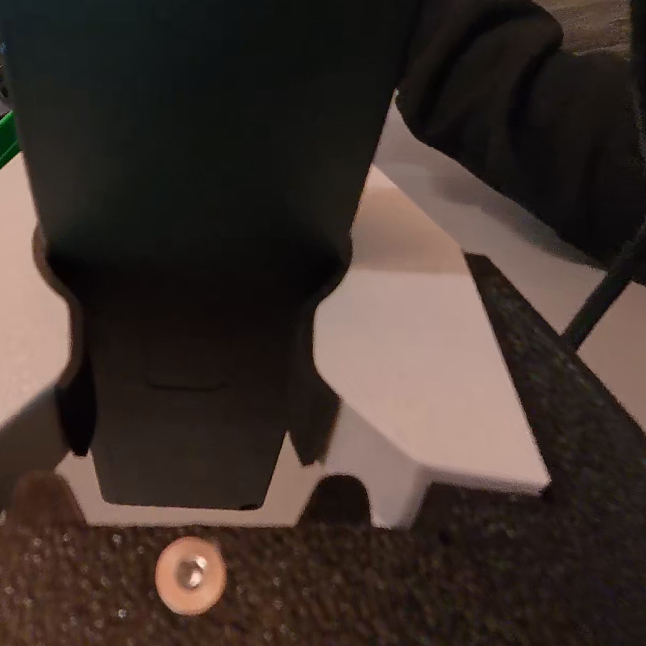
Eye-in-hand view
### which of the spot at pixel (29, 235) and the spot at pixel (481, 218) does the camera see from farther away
spot at pixel (481, 218)

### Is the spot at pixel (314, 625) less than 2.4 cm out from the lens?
nope

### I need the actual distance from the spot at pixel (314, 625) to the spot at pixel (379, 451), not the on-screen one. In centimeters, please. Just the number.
2.2

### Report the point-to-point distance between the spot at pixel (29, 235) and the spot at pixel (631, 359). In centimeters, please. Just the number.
35.8

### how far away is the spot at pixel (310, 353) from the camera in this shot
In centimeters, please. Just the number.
8.0

